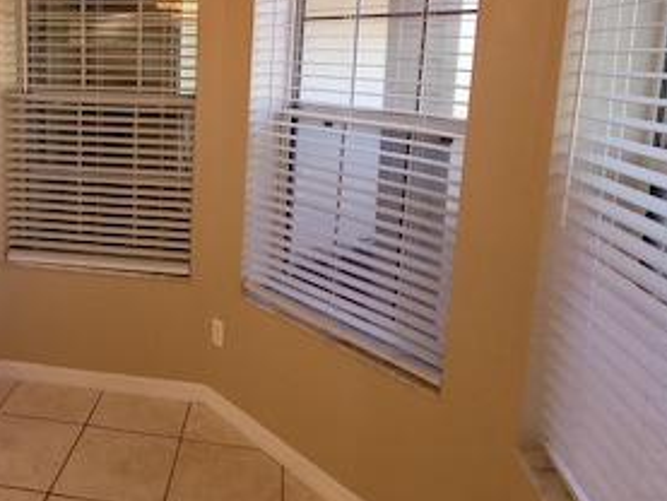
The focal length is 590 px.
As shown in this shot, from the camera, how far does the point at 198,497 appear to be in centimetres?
222

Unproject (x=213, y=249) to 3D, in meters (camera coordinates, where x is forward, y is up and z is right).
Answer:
(2.48, 0.01, -0.52)

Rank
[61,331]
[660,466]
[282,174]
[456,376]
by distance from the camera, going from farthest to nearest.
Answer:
[61,331]
[282,174]
[456,376]
[660,466]

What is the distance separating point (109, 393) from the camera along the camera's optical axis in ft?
8.88

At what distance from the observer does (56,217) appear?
8.21ft

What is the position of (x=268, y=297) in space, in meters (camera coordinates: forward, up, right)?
(2.38, -0.17, -0.27)

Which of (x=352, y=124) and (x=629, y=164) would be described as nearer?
(x=629, y=164)

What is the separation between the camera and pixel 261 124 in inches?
86.9

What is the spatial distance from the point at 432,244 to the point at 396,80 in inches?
20.0

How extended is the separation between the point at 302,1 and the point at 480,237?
1006 mm

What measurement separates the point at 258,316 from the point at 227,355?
295mm

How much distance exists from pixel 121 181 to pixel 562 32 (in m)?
1.77

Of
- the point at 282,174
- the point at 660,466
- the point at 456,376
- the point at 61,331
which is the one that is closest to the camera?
the point at 660,466

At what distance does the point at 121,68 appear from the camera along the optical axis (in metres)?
2.31

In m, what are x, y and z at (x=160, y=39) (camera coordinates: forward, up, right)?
(2.29, 0.88, -0.72)

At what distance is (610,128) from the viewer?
4.62 feet

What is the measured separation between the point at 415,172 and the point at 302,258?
1.93 feet

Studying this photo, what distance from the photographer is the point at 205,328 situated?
263cm

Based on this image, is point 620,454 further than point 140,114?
No

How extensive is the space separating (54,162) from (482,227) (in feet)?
5.81

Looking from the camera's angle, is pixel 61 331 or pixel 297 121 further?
pixel 61 331

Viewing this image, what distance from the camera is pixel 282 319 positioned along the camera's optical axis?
233 centimetres

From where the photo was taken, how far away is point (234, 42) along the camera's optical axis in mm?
2170
